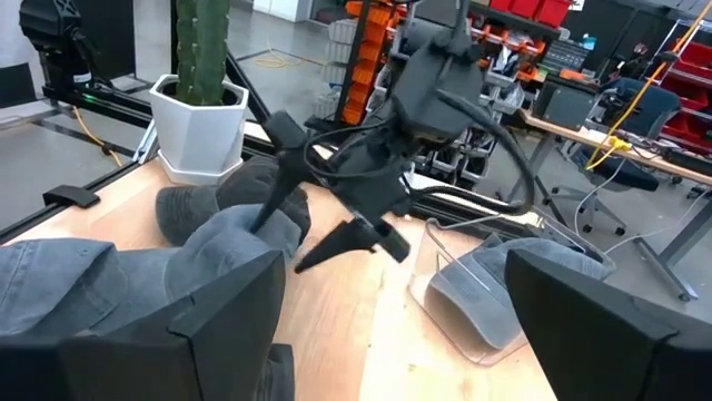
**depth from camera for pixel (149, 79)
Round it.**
2.92 meters

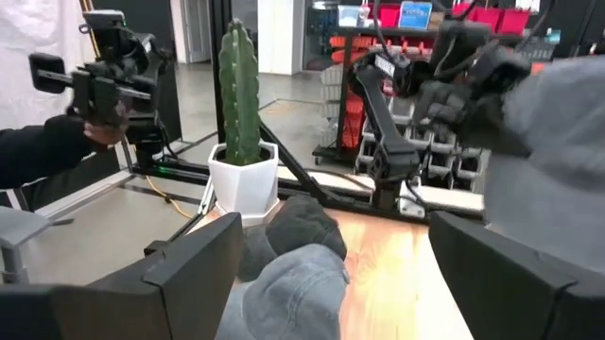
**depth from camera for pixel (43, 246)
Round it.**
1.81 meters

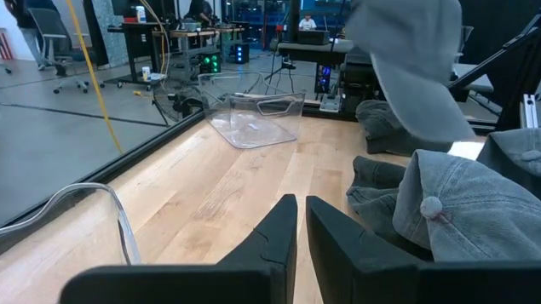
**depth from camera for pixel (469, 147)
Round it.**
0.59 meters

